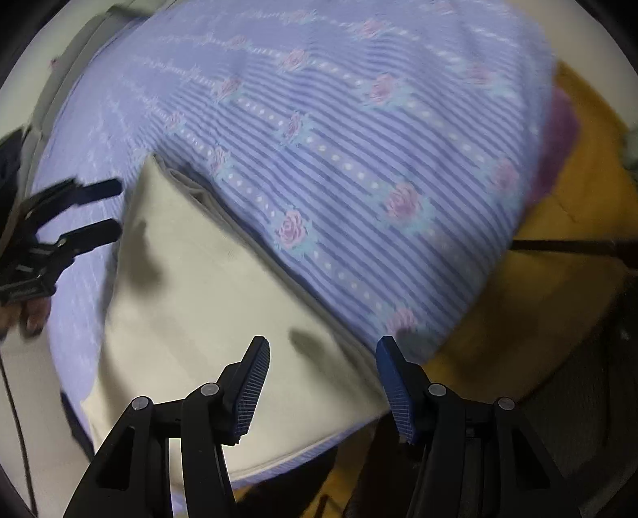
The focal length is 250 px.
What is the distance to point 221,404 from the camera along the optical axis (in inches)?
2.58

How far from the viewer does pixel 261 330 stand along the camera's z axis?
0.426 ft

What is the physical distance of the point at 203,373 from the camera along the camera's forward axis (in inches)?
5.74

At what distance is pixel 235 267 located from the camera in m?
0.133

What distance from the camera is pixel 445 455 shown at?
0.138 feet

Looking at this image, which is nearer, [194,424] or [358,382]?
[194,424]

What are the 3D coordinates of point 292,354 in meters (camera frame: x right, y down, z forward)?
(-0.014, 0.050, 0.124)

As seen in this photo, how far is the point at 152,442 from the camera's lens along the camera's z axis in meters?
0.044

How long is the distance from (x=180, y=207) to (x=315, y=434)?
162mm

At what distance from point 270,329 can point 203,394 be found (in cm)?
6.3

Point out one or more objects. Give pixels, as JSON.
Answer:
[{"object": "bed", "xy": [359, 138]}, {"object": "pants", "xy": [197, 293]}]

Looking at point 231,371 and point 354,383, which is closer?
point 231,371

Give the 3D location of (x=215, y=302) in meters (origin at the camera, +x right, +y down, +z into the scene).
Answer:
(-0.062, 0.025, 0.140)

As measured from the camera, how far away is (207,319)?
0.467 feet

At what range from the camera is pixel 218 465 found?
0.135ft

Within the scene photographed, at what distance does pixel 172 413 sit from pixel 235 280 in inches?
3.32

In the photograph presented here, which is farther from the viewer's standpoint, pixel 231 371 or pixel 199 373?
pixel 199 373

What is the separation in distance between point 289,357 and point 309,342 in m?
0.015
